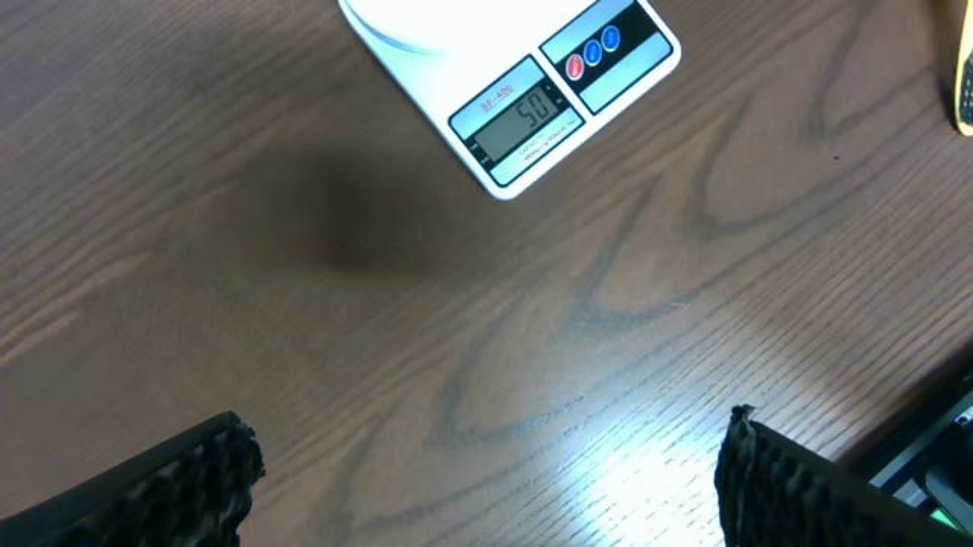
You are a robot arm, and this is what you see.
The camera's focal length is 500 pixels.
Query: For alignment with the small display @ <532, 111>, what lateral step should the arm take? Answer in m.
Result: Maybe 0.026 m to the right.
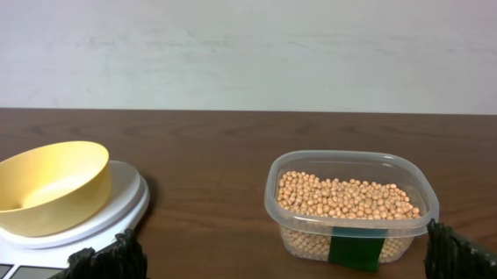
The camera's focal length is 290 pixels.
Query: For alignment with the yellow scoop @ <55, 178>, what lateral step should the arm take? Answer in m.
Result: Maybe 0.256 m to the left.
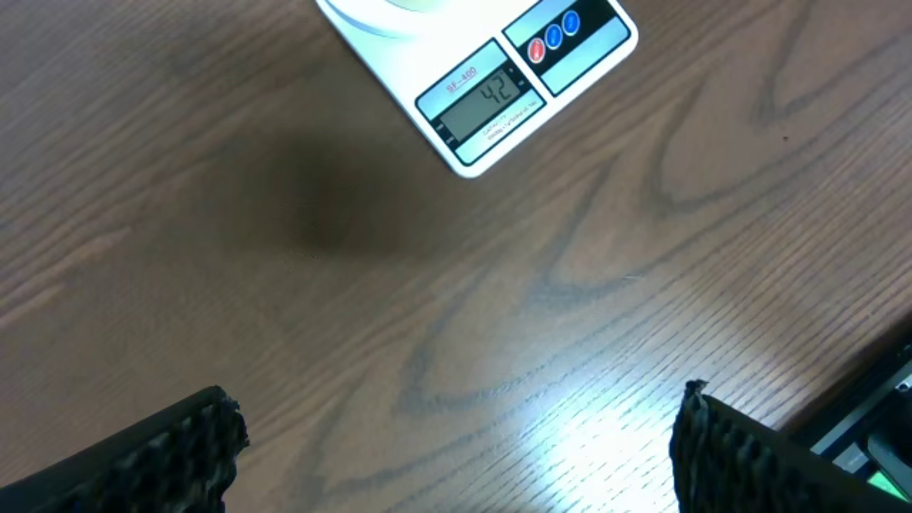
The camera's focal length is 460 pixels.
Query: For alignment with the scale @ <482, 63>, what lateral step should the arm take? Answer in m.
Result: Maybe 0.015 m to the right.
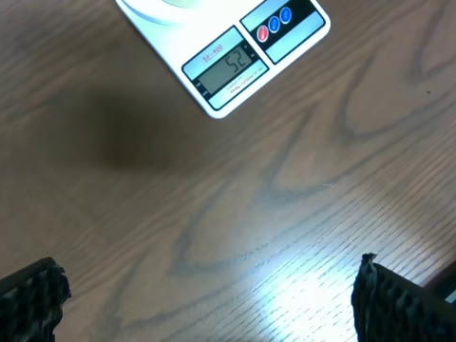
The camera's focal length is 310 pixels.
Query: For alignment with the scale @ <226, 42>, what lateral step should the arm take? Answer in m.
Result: Maybe 0.015 m to the right.
